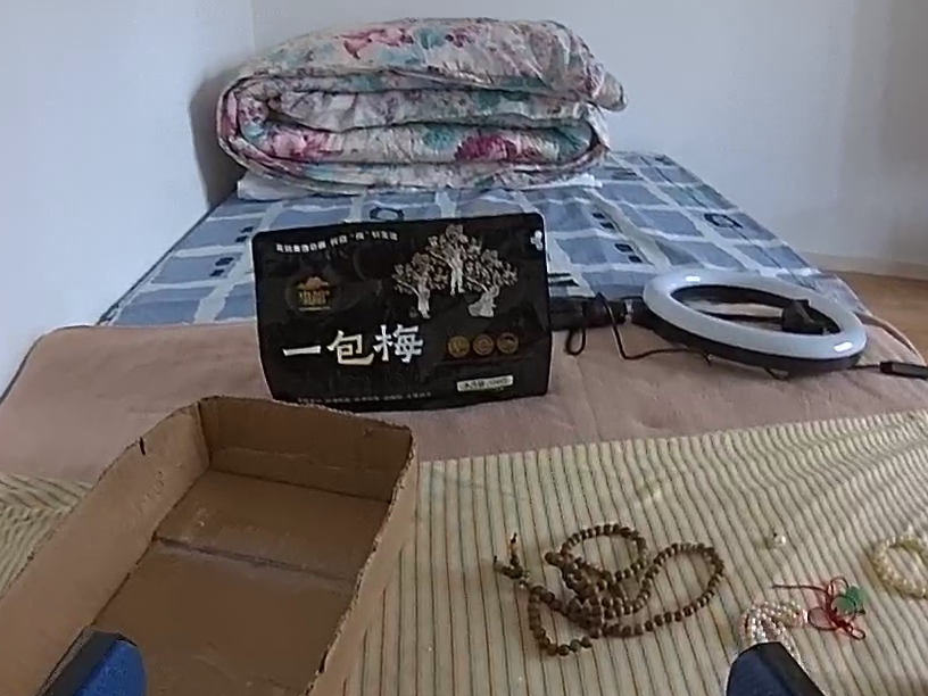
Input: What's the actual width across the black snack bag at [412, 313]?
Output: I'd put it at 15.1 cm.
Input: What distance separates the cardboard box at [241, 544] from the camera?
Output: The camera is 42.8 cm from the cardboard box at [241, 544].
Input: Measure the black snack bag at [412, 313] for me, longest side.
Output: Looks like 23.4 cm.
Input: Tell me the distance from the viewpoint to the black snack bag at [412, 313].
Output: The depth is 55.9 cm.
